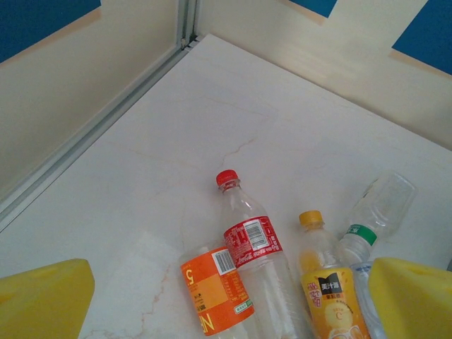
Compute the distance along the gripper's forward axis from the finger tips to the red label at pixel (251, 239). The red label at pixel (251, 239) is 182 mm ahead.
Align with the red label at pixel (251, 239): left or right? The red label at pixel (251, 239)? right.
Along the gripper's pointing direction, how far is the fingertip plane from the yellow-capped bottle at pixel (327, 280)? Roughly 158 mm ahead of the tips.
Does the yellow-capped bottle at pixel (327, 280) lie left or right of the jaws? Right!
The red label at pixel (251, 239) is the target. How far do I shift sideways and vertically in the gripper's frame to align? The sideways and vertical offset from the gripper's axis to the red label at pixel (251, 239) is 26 mm right and 138 mm down.
